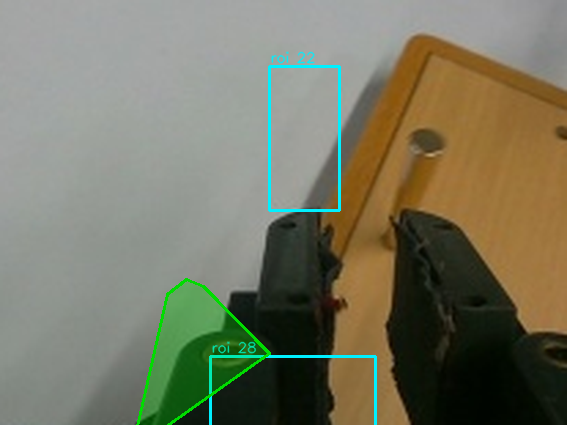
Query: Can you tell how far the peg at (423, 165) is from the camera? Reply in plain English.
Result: Its depth is about 5 in.
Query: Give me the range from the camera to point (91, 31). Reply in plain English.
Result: It's 9 in away.
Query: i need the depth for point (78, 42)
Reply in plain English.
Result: 8 in.
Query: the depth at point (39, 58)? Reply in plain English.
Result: I'd say 8 in.
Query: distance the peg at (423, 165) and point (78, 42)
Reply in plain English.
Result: About 5 in.
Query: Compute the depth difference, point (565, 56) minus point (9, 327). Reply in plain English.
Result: 3 in behind.
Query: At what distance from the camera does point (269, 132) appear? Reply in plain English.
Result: Approximately 8 in.
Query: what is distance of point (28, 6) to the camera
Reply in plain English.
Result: That's 9 in.
